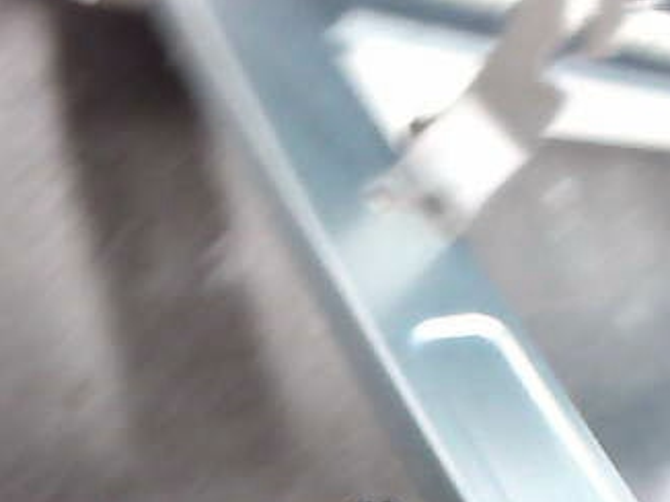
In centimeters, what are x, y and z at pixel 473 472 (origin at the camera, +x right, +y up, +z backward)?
(1.9, -3.0, -12.4)

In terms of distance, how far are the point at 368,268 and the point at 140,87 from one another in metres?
0.10

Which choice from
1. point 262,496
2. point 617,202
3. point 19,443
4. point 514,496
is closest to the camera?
point 514,496

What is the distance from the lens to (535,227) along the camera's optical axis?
300 millimetres

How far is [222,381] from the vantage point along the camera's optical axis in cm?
20.1

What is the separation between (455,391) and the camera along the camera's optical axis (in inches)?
5.18

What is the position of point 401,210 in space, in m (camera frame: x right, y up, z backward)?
(0.011, 0.006, -0.153)

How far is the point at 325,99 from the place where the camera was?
163mm

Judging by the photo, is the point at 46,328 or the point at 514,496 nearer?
the point at 514,496

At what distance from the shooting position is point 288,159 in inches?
5.72

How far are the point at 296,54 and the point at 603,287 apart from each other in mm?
185

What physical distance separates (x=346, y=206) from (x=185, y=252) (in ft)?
0.23

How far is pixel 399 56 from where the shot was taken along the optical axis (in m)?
0.21

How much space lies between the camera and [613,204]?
0.34m

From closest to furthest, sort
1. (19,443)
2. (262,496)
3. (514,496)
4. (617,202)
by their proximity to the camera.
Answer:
(514,496)
(19,443)
(262,496)
(617,202)

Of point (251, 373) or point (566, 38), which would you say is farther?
point (251, 373)

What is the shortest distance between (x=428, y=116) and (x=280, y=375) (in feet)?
0.22

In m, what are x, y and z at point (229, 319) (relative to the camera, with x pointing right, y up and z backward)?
(-0.024, -0.015, -0.208)

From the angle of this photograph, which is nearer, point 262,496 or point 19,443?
point 19,443

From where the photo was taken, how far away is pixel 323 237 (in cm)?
13.8

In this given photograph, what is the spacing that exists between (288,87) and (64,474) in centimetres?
8.0

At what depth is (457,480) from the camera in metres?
0.12
